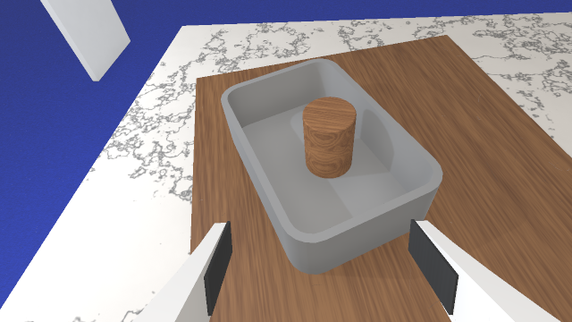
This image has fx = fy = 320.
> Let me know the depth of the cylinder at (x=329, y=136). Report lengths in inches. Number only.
12.6
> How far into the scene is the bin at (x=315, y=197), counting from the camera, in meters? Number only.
0.360
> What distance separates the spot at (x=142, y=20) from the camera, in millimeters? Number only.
2200
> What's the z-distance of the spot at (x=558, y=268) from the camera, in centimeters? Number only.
29.0
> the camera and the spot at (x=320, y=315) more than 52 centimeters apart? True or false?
False
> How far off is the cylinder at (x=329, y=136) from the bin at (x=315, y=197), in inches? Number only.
3.0
